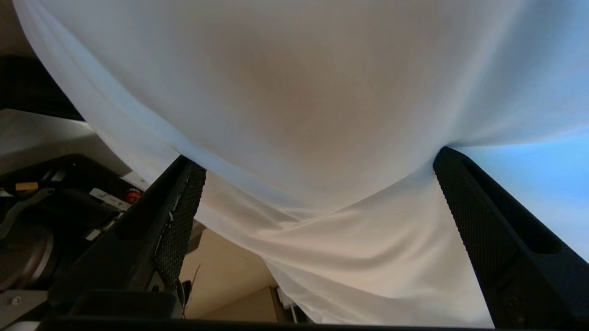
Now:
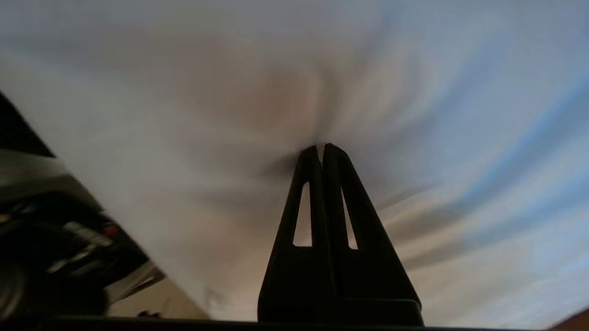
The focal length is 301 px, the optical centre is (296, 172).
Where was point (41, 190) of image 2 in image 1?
[64, 152]
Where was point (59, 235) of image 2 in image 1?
[87, 202]
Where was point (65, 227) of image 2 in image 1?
[92, 193]
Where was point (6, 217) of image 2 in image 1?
[35, 185]
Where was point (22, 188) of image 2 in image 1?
[46, 150]
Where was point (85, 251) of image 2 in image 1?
[117, 221]
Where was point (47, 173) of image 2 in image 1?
[66, 133]
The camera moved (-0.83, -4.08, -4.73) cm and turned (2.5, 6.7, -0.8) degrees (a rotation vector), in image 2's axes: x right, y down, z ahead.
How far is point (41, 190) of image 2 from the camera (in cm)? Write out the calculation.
Same point in image 1: (64, 152)
Lens distortion: small
Without the rotation = (64, 152) rotated by (-2.5, -6.7, 0.8) degrees = (3, 160)
Disparity in x = 3 − 41 = -38 px
Pixels from centre = 3 − 296 = -293 px
Depth = (focal length × move right − pixels from centre × move ahead) ÷ disparity = (301 × (-0.83) − (-293) × (-4.73)) ÷ (-38) = (-249.83 − 1385.89) ÷ (-38) = -1635.72 ÷ (-38) = 43.0 cm
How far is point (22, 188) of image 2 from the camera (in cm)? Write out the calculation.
Same point in image 1: (46, 150)
Lens distortion: small
Without the rotation = (46, 150) rotated by (-2.5, -6.7, 0.8) degrees = (-19, 157)
Disparity in x = -19 − 22 = -41 px
Pixels from centre = -19 − 296 = -315 px
Depth = (focal length × move right − pixels from centre × move ahead) ÷ disparity = (301 × (-0.83) − (-315) × (-4.73)) ÷ (-41) = (-249.83 − 1489.95) ÷ (-41) = -1739.78 ÷ (-41) = 42.4 cm
